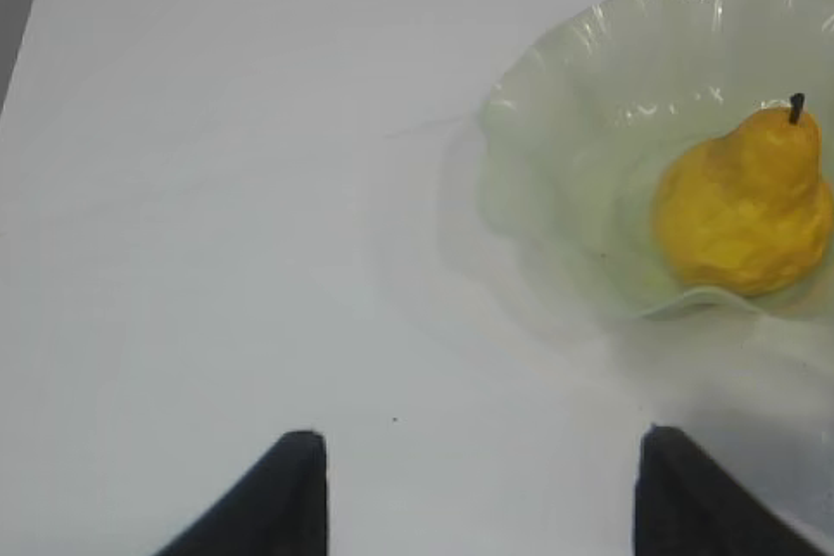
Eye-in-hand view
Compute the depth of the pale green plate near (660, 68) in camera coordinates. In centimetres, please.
about 45.3 centimetres
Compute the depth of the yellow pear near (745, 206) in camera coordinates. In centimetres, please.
about 33.7 centimetres
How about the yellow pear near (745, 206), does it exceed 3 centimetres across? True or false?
true
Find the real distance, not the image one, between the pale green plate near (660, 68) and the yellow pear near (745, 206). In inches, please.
about 5.6 inches
